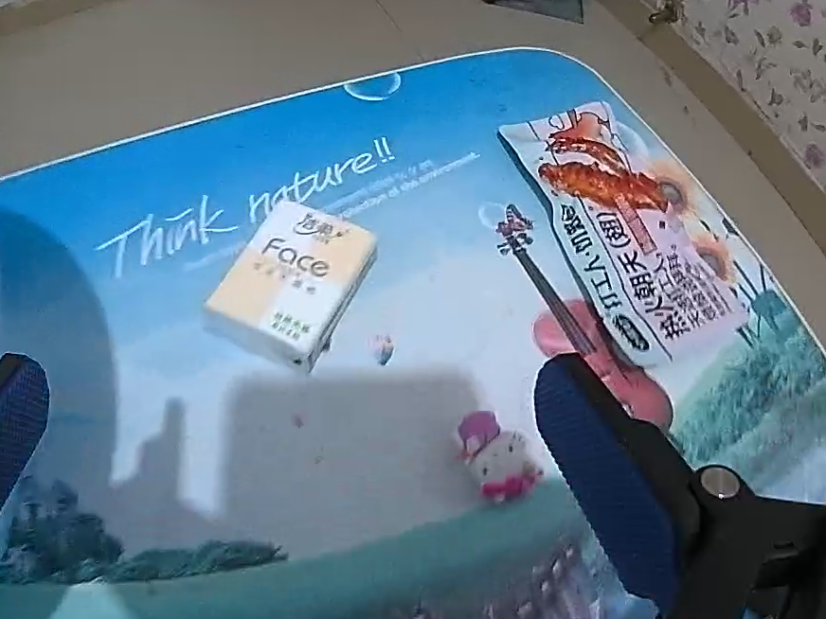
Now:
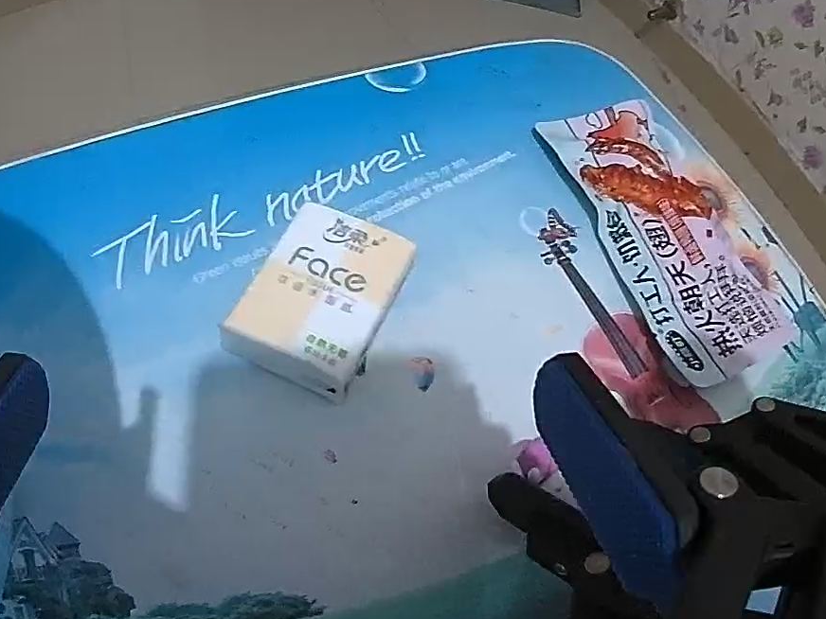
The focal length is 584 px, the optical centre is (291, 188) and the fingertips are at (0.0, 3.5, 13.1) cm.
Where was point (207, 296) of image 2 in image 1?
[195, 283]
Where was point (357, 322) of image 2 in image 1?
[320, 303]
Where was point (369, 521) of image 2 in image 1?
[331, 478]
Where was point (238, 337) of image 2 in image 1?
[217, 317]
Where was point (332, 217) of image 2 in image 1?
[303, 212]
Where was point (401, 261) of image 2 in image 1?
[362, 250]
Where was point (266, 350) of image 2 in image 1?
[241, 327]
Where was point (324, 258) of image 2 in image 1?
[293, 248]
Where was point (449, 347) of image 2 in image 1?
[409, 327]
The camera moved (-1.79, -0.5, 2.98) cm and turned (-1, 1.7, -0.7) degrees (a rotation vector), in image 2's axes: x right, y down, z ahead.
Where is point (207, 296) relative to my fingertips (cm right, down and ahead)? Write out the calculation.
In image 1: (195, 283)
Lens distortion: small
Corrected for the turn = (195, 283) rotated by (1, -1.7, 0.7) degrees = (176, 272)
Parallax in x = 176 − 207 = -31 px
Pixels from centre = 176 − 291 = -115 px
Depth = (focal length × move right − pixels from centre × move ahead) ÷ parallax = (584 × (-1.79) − (-115) × 2.98) ÷ (-31) = (-1045.36 − (-342.7)) ÷ (-31) = -702.66 ÷ (-31) = 22.7 cm
Right of the camera = (x − centre x) × depth ÷ focal length = (207 − 291) × 22.7 ÷ 584 = -3.3 cm
Down from the camera = (y − centre y) × depth ÷ focal length = (296 − 188) × 22.7 ÷ 584 = 4.2 cm
From the fingertips = (right, down, depth) − fingertips = (-3.3, 4.2, 22.7) − (0.0, 3.5, 13.1) = (-3.3, 0.7, 9.6) cm
Would closing now pinch that exact spot? no
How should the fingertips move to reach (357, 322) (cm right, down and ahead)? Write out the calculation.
In image 1: (320, 303)
Lens distortion: small
Corrected for the turn = (320, 303) rotated by (1, -1.7, 0.7) degrees = (301, 293)
Parallax in x = 301 − 357 = -56 px
Pixels from centre = 301 − 291 = 10 px
Depth = (focal length × move right − pixels from centre × move ahead) ÷ parallax = (584 × (-1.79) − 10 × 2.98) ÷ (-56) = (-1045.36 − 29.8) ÷ (-56) = -1075.16 ÷ (-56) = 19.2 cm
Right of the camera = (x − centre x) × depth ÷ focal length = (357 − 291) × 19.2 ÷ 584 = 2.2 cm
Down from the camera = (y − centre y) × depth ÷ focal length = (322 − 188) × 19.2 ÷ 584 = 4.4 cm
From the fingertips = (right, down, depth) − fingertips = (2.2, 4.4, 19.2) − (0.0, 3.5, 13.1) = (2.2, 0.9, 6.1) cm
Would closing now pinch that exact spot? no
